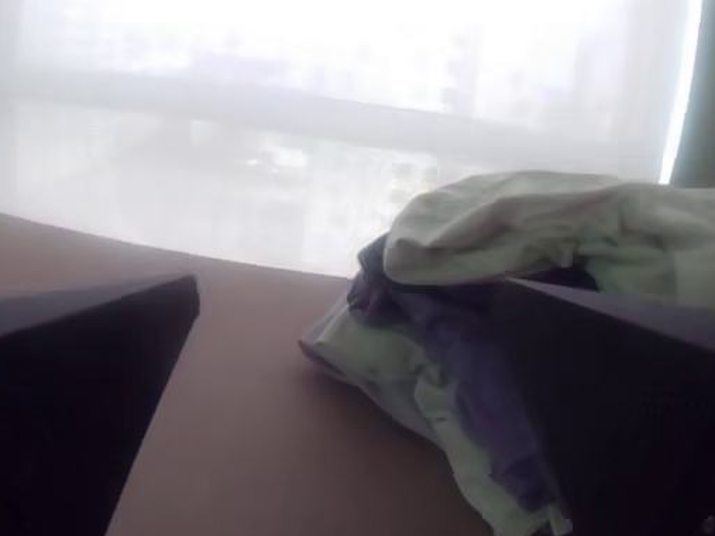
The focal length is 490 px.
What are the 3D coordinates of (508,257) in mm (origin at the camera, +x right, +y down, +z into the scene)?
(93, -4, 290)

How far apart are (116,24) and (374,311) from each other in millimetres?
607

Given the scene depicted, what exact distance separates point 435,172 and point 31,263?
1.898ft

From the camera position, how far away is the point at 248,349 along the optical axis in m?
0.442

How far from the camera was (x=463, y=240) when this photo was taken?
0.285m

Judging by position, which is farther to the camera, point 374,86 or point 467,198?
point 374,86

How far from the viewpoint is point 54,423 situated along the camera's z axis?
5.9 cm

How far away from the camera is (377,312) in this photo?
369 millimetres

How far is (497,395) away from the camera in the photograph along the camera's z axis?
27.4 centimetres

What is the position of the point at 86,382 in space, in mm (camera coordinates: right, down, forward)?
(-42, 20, 67)

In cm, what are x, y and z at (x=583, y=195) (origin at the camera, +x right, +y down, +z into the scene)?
(13.4, -3.8, 26.4)

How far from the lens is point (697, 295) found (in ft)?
0.700

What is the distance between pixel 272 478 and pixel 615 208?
279mm

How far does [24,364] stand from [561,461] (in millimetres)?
90

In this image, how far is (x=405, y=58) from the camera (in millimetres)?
648

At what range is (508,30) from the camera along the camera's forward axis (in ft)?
2.058

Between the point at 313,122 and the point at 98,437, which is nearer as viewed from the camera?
the point at 98,437

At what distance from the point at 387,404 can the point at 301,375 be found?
0.287 ft

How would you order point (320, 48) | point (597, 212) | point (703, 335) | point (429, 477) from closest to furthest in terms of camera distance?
1. point (703, 335)
2. point (597, 212)
3. point (429, 477)
4. point (320, 48)

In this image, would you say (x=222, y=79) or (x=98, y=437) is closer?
(x=98, y=437)

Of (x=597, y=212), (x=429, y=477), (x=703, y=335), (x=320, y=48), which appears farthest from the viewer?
(x=320, y=48)

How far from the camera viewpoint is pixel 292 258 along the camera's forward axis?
78.2 centimetres

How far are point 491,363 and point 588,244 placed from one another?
9.3 cm
